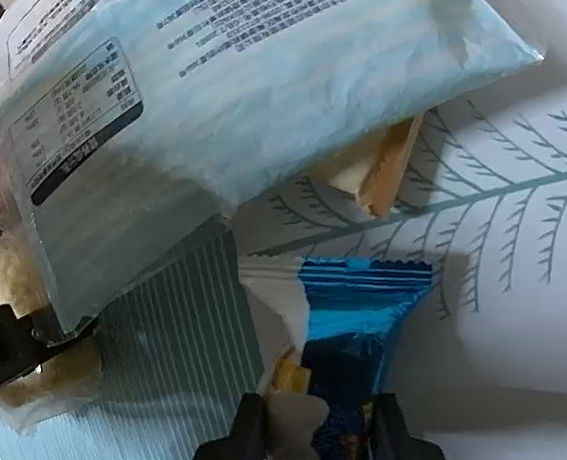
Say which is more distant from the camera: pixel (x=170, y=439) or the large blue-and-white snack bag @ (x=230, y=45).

pixel (x=170, y=439)

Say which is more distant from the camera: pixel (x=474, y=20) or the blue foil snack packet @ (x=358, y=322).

the blue foil snack packet @ (x=358, y=322)

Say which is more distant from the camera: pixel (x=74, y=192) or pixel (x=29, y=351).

pixel (x=29, y=351)

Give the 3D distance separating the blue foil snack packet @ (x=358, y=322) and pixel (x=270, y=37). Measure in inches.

2.7 inches

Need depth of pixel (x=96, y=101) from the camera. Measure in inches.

4.0 inches

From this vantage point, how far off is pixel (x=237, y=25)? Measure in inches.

3.6 inches

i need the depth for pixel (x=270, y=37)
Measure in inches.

3.5 inches

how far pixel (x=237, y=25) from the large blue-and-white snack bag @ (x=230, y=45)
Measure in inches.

0.2 inches

